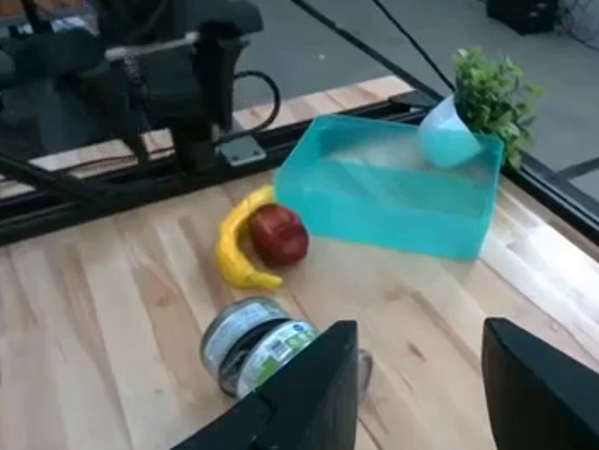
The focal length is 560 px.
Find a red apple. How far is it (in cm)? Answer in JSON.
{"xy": [274, 225], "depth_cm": 59.6}
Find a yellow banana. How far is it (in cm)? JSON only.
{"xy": [240, 275], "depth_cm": 58.5}
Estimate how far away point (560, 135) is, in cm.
260.7
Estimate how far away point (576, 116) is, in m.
2.758
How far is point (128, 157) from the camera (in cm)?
78.2
